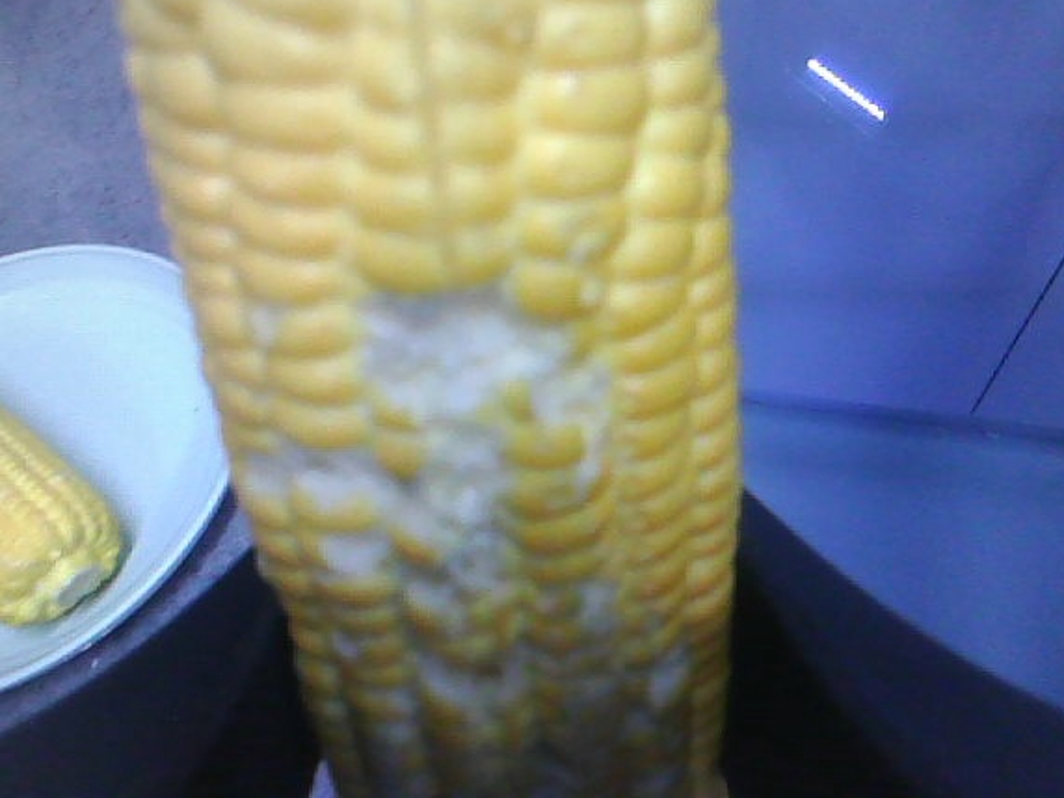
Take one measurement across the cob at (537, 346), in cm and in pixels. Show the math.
True size ≈ 4.5 cm
Edge pixels: (205, 357), (729, 340)
Size in the image = √((729 - 205)² + (357 - 340)²) = 524 px
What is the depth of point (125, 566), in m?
0.342
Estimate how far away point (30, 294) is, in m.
0.413
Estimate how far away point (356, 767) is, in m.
0.091
